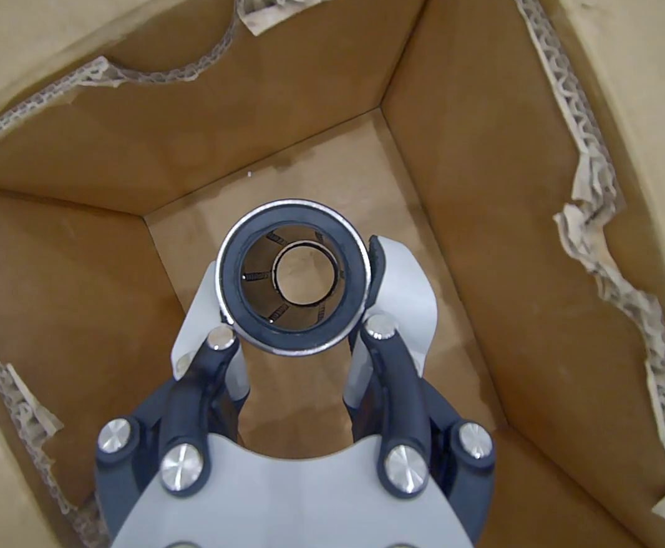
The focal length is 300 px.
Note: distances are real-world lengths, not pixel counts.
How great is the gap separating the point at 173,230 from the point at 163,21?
0.573ft

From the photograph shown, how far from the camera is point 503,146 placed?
130 millimetres

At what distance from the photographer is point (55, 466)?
3.97 inches

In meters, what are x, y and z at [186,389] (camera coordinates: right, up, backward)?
(-0.036, -0.028, -0.069)

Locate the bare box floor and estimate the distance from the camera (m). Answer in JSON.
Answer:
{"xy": [317, 176], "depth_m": 0.238}

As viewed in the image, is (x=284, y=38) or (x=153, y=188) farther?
(x=153, y=188)

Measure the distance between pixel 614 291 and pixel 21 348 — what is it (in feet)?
0.750

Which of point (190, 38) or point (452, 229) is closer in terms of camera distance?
point (190, 38)

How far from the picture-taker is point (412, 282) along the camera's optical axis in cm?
9.3

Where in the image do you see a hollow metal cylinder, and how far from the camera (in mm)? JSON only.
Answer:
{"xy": [232, 287], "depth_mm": 95}

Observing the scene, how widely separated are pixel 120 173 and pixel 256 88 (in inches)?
3.60

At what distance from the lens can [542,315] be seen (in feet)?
0.518

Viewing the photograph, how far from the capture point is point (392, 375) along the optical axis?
0.073 metres

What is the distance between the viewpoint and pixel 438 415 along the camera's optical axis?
3.03 inches

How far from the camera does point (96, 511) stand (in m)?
0.109

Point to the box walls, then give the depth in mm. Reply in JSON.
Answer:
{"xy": [479, 163], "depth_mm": 152}

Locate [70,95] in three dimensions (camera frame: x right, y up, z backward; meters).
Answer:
(-0.093, 0.064, -0.090)

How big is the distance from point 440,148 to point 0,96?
20.5 centimetres

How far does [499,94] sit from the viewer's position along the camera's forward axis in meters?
0.118
